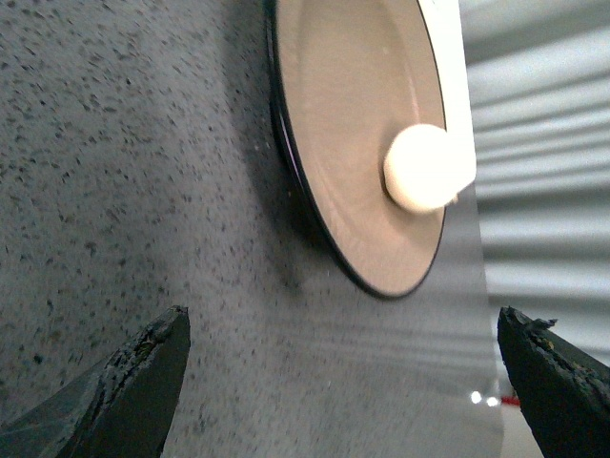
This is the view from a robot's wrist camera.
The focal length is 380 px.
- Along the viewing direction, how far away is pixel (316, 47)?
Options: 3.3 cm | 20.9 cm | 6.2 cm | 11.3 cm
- 20.9 cm
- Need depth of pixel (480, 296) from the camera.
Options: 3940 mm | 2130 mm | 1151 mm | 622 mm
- 622 mm
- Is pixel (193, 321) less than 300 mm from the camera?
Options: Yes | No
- Yes
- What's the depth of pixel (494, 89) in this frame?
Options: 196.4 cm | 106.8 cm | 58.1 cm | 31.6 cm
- 58.1 cm
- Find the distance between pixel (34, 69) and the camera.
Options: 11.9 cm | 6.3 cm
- 11.9 cm
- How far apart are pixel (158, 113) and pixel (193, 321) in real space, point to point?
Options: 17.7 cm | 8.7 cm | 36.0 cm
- 8.7 cm
